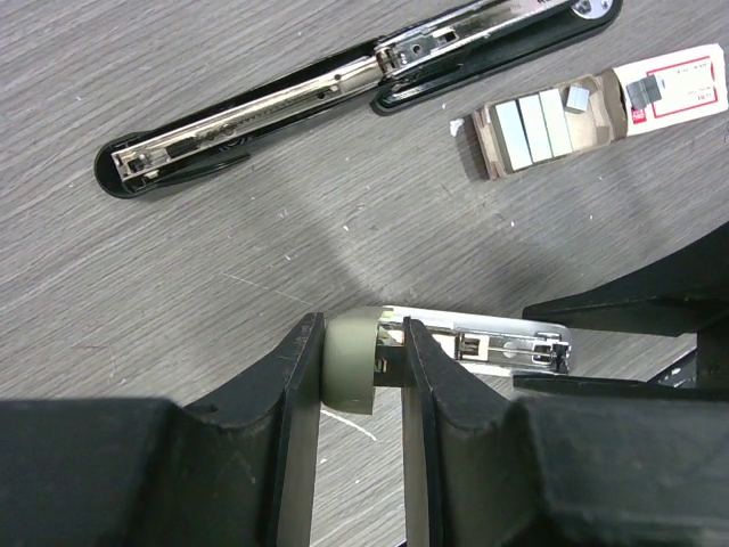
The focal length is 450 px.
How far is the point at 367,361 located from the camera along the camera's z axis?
12.6 cm

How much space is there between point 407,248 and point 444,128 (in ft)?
0.228

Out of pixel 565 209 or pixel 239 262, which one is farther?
pixel 565 209

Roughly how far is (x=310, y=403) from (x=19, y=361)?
0.200m

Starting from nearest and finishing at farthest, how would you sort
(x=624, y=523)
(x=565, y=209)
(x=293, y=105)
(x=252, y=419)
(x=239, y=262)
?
(x=624, y=523) < (x=252, y=419) < (x=293, y=105) < (x=239, y=262) < (x=565, y=209)

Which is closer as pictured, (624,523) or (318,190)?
(624,523)

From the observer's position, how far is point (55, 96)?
0.707 ft

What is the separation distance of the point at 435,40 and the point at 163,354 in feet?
0.682

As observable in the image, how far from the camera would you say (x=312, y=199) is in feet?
0.777

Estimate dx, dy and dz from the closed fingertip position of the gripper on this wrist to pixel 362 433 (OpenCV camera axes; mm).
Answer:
(1, 71, 99)

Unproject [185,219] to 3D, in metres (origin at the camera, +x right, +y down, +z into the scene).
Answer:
(-0.092, -0.029, 0.228)

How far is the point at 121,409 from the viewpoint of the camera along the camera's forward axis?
0.111 feet

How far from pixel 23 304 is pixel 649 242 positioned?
347 millimetres

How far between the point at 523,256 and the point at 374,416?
12.4 centimetres

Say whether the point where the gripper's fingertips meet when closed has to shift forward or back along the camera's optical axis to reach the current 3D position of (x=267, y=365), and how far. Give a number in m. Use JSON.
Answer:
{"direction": "back", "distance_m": 0.051}

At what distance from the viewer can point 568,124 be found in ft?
0.831

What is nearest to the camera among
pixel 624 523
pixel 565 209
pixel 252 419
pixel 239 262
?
pixel 624 523

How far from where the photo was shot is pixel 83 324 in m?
0.224

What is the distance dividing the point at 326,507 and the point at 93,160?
22.0cm

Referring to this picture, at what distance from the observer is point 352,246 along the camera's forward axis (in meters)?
0.241

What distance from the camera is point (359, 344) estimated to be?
0.128 meters

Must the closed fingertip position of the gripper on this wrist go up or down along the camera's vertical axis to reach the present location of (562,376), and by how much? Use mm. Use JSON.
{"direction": "down", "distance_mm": 30}

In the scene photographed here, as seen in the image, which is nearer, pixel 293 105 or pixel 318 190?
pixel 293 105

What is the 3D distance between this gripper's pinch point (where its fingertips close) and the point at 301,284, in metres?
0.095

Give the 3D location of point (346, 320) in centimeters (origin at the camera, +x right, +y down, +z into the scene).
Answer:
(-0.5, 1.4, 13.4)

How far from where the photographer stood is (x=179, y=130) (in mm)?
198

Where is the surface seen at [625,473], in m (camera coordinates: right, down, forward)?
(0.019, 0.014, 0.031)
